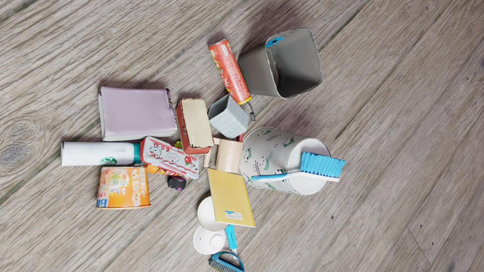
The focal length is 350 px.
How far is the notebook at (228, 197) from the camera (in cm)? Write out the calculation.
Edges: (208, 168), (254, 227)
True size ~ 24.5 cm
Apparent size = sqrt((254 - 208)**2 + (227 - 168)**2) = 75 px
Distance = focal length * true size / apparent size = 350 * 24.5 / 75 = 114.3 cm
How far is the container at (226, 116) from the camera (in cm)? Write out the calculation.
Edges: (214, 103), (242, 133)
True size ~ 13.6 cm
Apparent size = sqrt((242 - 214)**2 + (133 - 103)**2) = 41 px
Distance = focal length * true size / apparent size = 350 * 13.6 / 41 = 116.1 cm
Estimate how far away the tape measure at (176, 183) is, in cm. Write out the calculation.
Edges: (167, 183), (186, 183)
True size ~ 6.0 cm
Apparent size = 186 - 167 = 19 px
Distance = focal length * true size / apparent size = 350 * 6.0 / 19 = 110.5 cm
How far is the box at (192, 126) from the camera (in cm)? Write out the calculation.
Edges: (189, 98), (199, 154)
True size ~ 17.4 cm
Apparent size = sqrt((199 - 189)**2 + (154 - 98)**2) = 57 px
Distance = focal length * true size / apparent size = 350 * 17.4 / 57 = 106.8 cm
